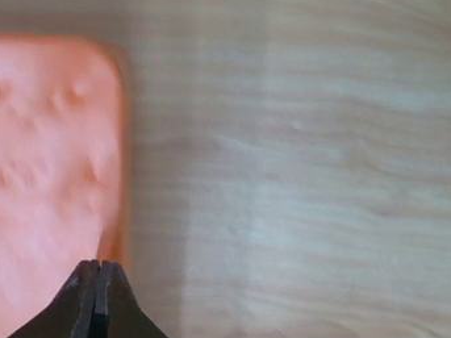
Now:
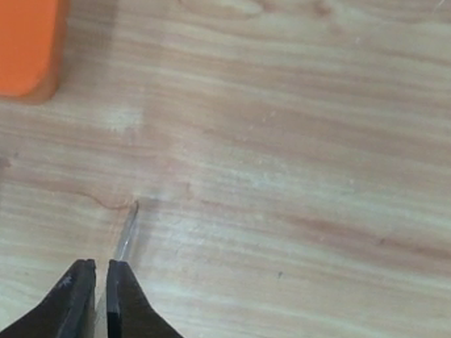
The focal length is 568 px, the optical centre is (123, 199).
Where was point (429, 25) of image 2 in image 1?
out of view
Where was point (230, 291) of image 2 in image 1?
out of view
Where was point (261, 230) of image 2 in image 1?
out of view
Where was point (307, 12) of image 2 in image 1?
out of view
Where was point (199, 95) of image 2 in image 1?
out of view
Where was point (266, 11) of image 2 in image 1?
out of view
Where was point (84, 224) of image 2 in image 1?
out of view
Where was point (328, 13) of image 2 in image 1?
out of view
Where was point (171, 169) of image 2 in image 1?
out of view
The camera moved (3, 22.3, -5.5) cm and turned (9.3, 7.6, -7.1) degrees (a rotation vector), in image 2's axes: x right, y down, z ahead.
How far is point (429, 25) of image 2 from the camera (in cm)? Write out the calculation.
In image 1: out of view, so can't triangulate
Depth by eye ~ 29.4 cm
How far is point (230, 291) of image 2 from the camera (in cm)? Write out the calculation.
In image 1: out of view, so can't triangulate
Depth by eye ~ 30.3 cm
